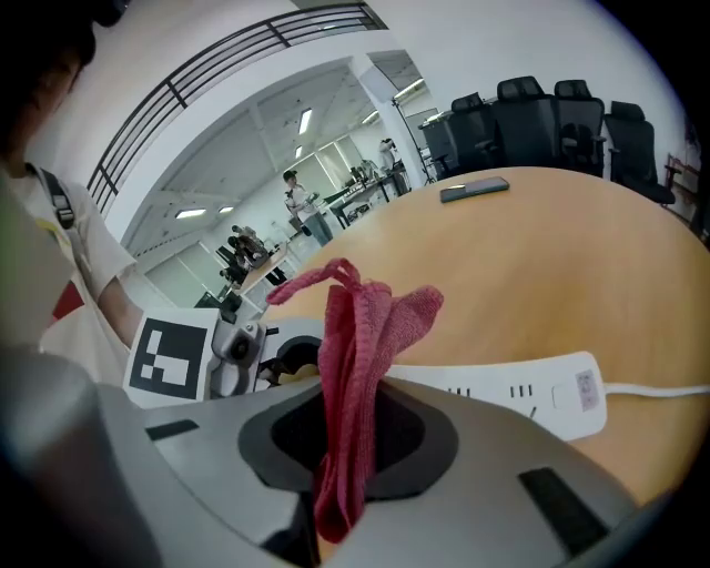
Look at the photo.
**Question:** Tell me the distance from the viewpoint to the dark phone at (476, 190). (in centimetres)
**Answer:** 30.3 centimetres

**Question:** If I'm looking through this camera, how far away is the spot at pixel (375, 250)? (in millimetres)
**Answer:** 354 millimetres

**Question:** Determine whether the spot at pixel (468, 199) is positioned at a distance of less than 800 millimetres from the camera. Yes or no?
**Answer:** yes

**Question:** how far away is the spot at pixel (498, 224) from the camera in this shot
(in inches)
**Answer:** 8.5 inches

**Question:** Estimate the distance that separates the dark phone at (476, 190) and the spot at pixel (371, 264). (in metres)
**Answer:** 0.309 metres

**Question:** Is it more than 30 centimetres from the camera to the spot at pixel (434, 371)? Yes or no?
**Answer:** no

